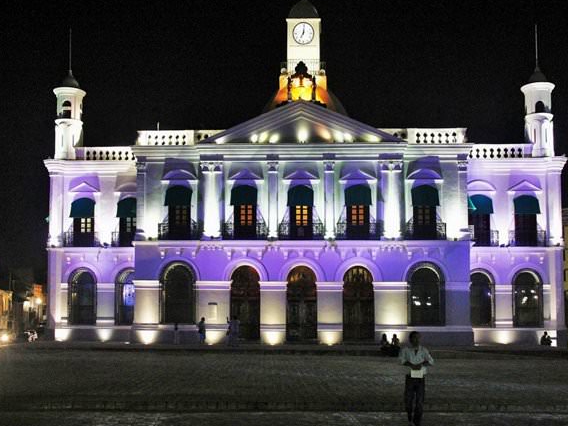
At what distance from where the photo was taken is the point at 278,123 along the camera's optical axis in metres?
42.9

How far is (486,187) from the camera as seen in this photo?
44532mm

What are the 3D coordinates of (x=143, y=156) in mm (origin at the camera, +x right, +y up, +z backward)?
(-6425, 2585, -43580)

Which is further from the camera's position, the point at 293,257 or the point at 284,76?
the point at 284,76

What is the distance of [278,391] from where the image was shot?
19.1m

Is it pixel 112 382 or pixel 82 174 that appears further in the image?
pixel 82 174

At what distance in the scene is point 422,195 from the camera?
138 ft

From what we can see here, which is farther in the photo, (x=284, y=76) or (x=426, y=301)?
(x=284, y=76)

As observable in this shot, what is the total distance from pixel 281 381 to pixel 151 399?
5036 mm

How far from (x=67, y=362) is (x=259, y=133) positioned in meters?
17.5

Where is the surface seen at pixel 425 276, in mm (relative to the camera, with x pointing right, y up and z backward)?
(6295, -2825, -42184)

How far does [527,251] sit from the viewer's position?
4404 centimetres

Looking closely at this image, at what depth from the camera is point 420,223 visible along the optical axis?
42591 millimetres

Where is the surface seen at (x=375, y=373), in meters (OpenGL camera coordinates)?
(2.36, -4.15, -24.51)

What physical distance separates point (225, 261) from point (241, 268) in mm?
880

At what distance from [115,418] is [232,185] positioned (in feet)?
90.7

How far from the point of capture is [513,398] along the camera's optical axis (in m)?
17.9

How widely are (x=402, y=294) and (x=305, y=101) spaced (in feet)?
31.6

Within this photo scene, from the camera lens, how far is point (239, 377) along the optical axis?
22.8 meters

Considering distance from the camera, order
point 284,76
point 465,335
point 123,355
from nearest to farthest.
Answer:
point 123,355 → point 465,335 → point 284,76

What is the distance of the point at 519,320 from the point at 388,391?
26233 mm

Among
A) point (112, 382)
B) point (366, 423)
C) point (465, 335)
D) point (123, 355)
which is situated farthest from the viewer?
point (465, 335)

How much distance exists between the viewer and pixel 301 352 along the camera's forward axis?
119 ft
